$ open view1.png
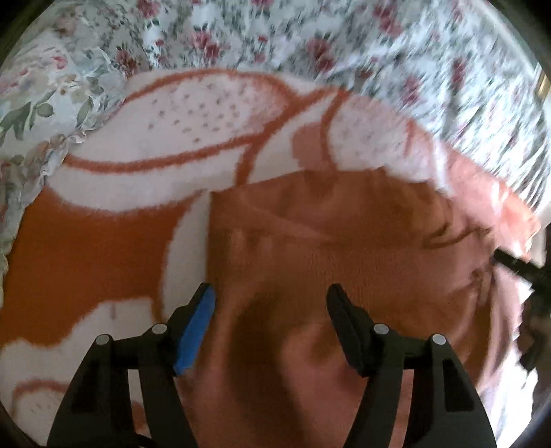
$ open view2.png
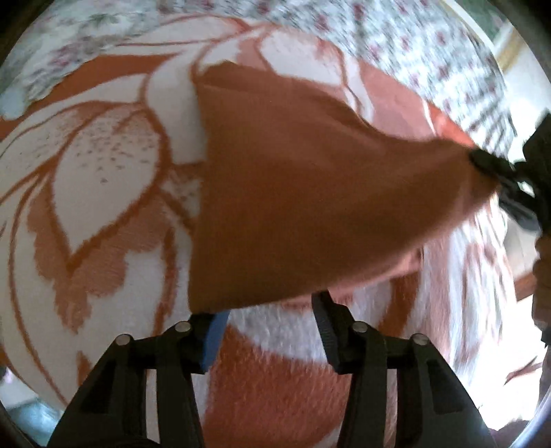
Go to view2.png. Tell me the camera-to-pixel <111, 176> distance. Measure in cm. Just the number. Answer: 16.0
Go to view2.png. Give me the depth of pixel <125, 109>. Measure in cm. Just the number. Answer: 19.8
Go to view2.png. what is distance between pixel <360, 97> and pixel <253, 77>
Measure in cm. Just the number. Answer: 26.0
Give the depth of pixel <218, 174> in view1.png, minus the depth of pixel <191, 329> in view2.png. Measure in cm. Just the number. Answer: 11.6
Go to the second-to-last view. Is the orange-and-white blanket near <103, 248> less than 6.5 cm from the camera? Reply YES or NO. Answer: NO
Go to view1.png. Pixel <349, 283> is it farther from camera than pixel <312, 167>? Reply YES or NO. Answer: NO
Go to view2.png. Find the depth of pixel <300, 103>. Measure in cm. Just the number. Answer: 24.4
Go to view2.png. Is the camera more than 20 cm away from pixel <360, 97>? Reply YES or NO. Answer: YES
